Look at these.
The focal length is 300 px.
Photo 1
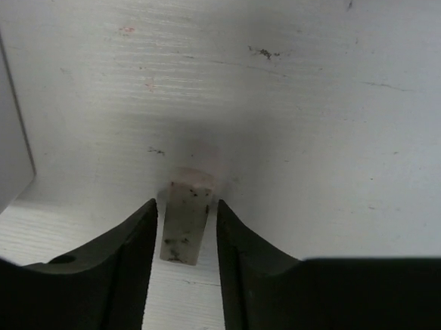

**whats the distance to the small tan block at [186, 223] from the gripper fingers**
0.9 cm.

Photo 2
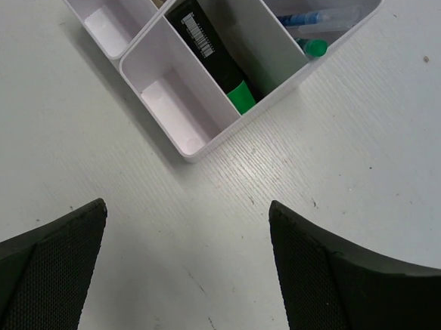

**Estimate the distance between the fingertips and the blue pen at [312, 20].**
16.2 cm.

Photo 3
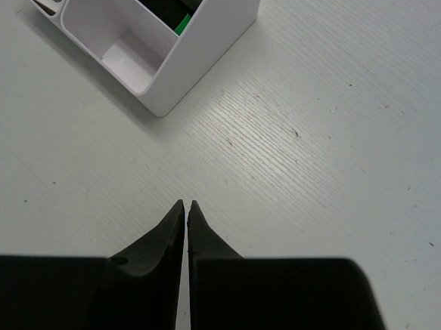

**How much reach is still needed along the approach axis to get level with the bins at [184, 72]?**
13.4 cm.

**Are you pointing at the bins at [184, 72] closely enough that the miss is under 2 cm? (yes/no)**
Yes.

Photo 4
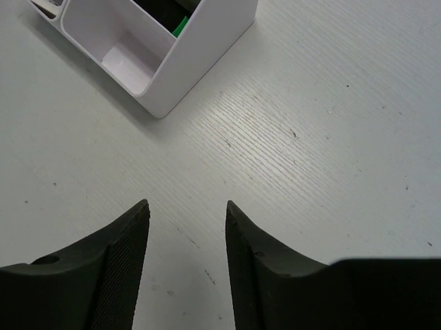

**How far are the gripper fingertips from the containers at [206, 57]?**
16.4 cm.

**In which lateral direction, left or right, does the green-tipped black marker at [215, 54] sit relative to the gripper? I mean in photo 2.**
Right.

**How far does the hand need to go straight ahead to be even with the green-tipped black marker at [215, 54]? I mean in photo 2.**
13.0 cm.

